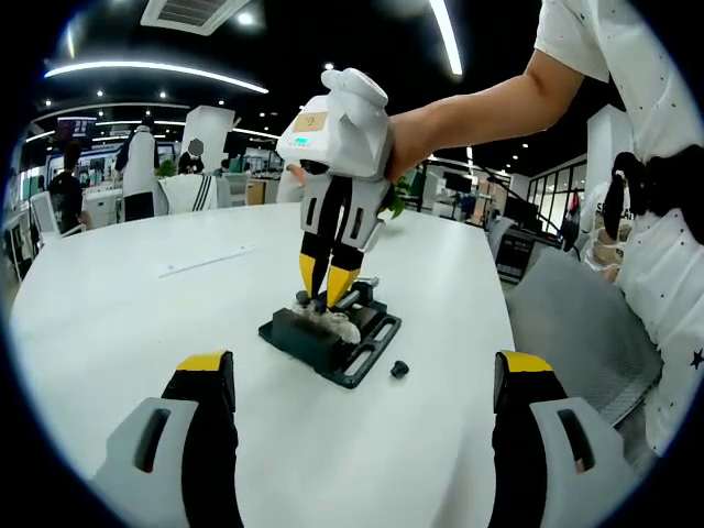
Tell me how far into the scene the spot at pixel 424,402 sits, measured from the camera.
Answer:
201 mm
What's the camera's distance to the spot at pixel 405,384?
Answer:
225 mm
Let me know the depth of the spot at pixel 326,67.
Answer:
2454 mm
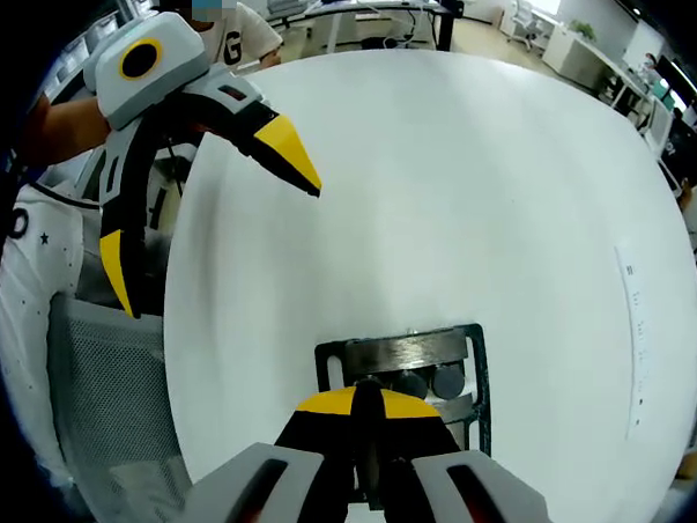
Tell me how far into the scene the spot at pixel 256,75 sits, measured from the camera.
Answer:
356 mm
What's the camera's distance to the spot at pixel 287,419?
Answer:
172 mm
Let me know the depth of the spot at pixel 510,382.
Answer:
159 mm
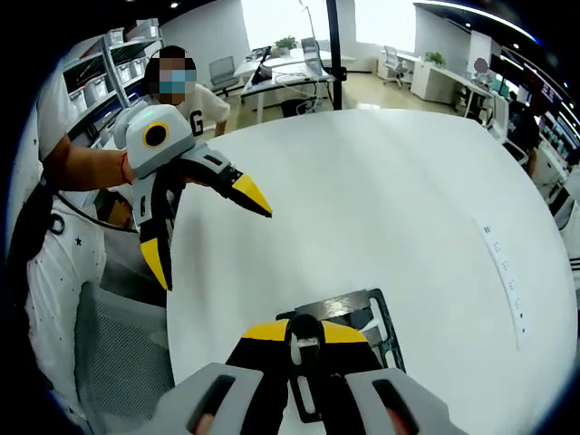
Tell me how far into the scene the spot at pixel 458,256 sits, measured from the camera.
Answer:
232 mm
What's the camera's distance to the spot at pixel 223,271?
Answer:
264 mm
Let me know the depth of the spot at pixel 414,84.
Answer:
2282 mm
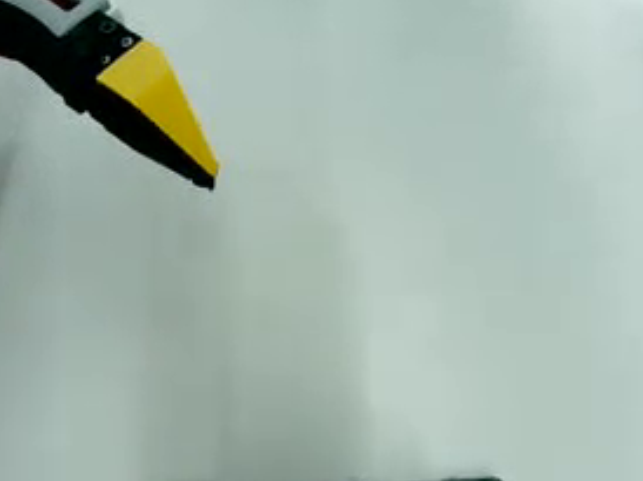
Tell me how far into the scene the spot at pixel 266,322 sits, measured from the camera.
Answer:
209 mm
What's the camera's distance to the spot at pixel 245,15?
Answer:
321 mm
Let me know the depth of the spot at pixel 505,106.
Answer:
271 mm
